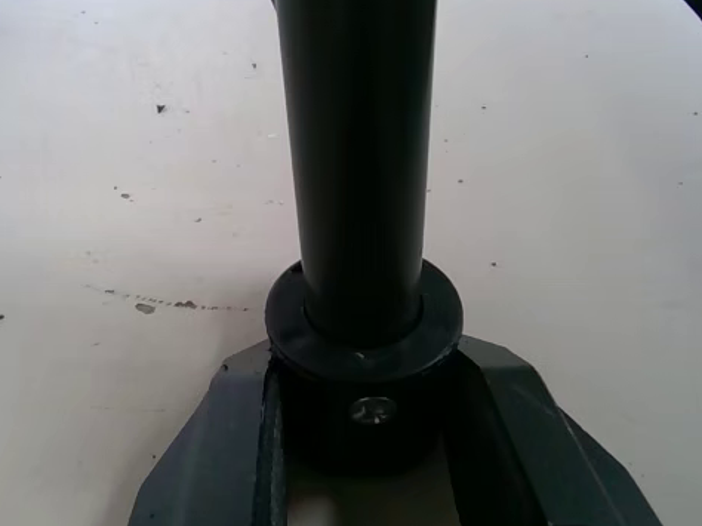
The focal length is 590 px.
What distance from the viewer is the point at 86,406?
3.91 inches

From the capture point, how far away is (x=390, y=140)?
2.55 inches

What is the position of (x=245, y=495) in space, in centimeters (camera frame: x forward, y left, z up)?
(6.0, 1.1, -2.4)

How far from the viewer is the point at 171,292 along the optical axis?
0.388 ft

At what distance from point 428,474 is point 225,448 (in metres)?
0.040

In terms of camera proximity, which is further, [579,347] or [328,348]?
[579,347]

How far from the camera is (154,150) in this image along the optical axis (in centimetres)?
15.5

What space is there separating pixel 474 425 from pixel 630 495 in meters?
0.020

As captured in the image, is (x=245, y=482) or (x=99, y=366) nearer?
(x=245, y=482)

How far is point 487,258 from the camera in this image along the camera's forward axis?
0.134m

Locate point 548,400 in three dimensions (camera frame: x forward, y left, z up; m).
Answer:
(0.073, -0.024, -0.017)

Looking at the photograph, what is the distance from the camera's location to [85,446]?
94mm

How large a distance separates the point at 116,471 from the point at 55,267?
51 mm

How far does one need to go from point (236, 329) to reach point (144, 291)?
0.022 m

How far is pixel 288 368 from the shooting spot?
3.11 inches

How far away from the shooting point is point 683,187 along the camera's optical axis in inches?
6.21

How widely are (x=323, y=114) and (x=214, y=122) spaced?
0.112 meters

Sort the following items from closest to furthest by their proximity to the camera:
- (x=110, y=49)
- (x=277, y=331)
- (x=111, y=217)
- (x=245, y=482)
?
(x=245, y=482) → (x=277, y=331) → (x=111, y=217) → (x=110, y=49)

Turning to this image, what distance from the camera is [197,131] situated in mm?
163

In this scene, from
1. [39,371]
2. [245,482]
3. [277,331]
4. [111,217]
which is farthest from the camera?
[111,217]

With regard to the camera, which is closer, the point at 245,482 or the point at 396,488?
the point at 245,482

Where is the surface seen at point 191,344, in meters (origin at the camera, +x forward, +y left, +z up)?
(0.110, 0.030, -0.016)

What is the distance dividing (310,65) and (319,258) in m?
0.023
